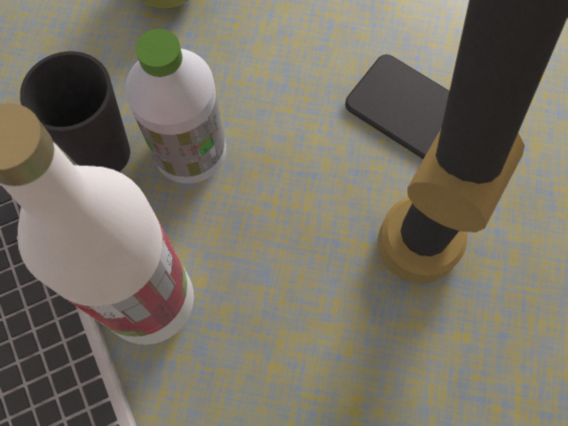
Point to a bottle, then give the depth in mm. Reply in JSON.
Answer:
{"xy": [176, 108], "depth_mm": 471}

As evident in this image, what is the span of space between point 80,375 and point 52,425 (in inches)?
1.61

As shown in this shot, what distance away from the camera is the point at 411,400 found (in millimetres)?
518

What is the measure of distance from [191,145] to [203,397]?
0.200 metres

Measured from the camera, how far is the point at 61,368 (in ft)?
1.684

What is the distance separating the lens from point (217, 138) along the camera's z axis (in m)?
0.544

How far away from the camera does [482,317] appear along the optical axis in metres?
0.541

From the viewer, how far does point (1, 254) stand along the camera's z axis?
1.779ft

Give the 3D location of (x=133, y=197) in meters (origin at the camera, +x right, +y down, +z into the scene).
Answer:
(-0.084, -0.009, 0.364)

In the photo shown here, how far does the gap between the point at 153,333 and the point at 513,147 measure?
0.291m

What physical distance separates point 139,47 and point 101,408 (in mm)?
271

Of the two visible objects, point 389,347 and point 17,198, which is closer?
point 17,198

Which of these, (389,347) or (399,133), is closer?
(389,347)

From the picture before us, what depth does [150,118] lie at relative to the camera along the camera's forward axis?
18.76 inches

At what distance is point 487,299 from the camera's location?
0.546 meters

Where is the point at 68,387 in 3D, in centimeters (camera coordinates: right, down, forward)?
(-16.7, 13.5, 50.5)

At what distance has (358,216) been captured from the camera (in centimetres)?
57.1

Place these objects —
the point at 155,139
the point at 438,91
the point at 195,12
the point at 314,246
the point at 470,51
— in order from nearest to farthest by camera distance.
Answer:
the point at 470,51
the point at 155,139
the point at 314,246
the point at 438,91
the point at 195,12
